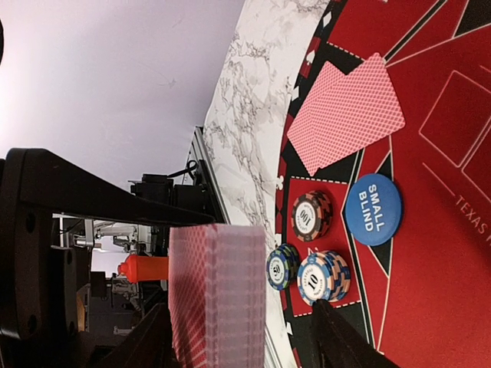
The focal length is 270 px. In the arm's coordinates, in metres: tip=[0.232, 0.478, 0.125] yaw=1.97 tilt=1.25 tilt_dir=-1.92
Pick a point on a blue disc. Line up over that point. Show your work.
Blue disc: pixel (374, 203)
Spot straight below the gripper: (241, 316)
Gap right in the image ~ -0.013 m (measured parallel to the ground, though from here the point appears right of the landing spot)
Gap up in the image ~ 0.052 m
Image right, in the arm's axes = (cos(yaw), sin(yaw)) = (cos(1.97), sin(1.97)) = (-0.389, 0.921)
Image up, in the arm's axes = (-sin(yaw), cos(yaw)) = (-0.921, -0.389)
Move = gap right * image right + gap up * image up = -0.013 * (-0.389, 0.921) + 0.052 * (-0.921, -0.389) = (-0.043, -0.032) m
Goal = tip + move = (0.232, 0.478) + (-0.043, -0.032) = (0.189, 0.446) m
Distance to move = sqrt((-0.043)**2 + (-0.032)**2) = 0.054 m
Lined up already (within 0.02 m)? 0.054 >= 0.02, so no
